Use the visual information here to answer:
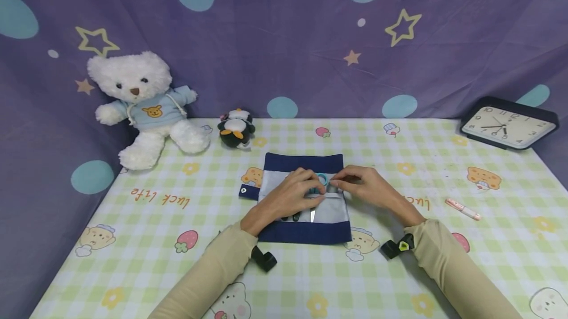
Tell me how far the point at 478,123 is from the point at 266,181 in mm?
539

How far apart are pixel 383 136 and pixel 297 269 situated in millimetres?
409

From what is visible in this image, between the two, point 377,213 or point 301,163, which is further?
point 301,163

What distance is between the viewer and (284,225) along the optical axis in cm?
41.3

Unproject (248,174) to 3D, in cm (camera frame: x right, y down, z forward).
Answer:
(-8.2, 3.9, 50.1)

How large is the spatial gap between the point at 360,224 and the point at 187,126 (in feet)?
1.542

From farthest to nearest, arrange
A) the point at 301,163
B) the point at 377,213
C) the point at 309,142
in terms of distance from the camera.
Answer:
1. the point at 309,142
2. the point at 301,163
3. the point at 377,213

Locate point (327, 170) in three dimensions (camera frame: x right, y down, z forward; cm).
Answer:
(10.1, 2.7, 48.5)

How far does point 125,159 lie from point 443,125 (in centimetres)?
78.7

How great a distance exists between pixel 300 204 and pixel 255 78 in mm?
349

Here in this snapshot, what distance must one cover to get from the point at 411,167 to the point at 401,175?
3.9 cm

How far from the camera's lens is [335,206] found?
429 millimetres

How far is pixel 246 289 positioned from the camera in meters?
0.360

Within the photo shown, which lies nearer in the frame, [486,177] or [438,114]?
[486,177]

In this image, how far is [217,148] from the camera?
555mm

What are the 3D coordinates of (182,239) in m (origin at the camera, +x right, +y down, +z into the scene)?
(-0.196, 0.172, 0.418)

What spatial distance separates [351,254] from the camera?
385 mm

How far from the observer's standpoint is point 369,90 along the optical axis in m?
0.524

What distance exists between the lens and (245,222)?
379 mm

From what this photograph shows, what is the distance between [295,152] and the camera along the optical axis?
0.531 m

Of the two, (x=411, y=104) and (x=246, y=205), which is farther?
(x=411, y=104)

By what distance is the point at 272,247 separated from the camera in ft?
1.306

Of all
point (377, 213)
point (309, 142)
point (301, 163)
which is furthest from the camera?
point (309, 142)
